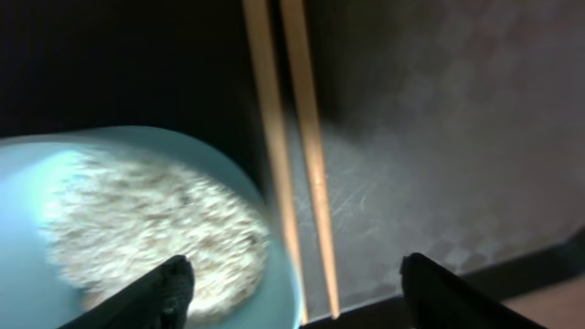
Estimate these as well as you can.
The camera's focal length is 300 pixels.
Input: How far forward along the gripper's pointing direction does the light-blue bowl at pixel (x=39, y=301) sit relative to the gripper's fingertips?
A. 27 mm B. 12 mm
Output: B.
Input: In the gripper's own frame, what is the left/right and up/down move toward the light-blue bowl at pixel (x=39, y=301)?
A. 103 mm left; 30 mm up B. 103 mm right; 30 mm down C. 103 mm right; 30 mm up D. 103 mm left; 30 mm down
Output: D.
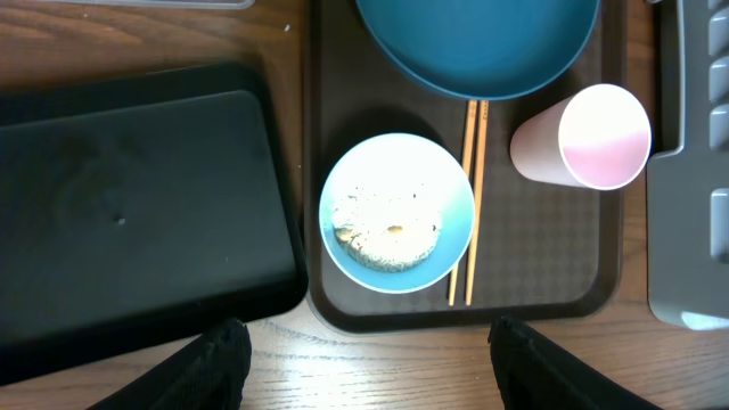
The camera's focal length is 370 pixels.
Input: How far forward along the gripper's pointing direction does the light-blue bowl at pixel (x=395, y=161) sit relative to the gripper's fingertips?
A. 214 mm B. 370 mm
Output: A.
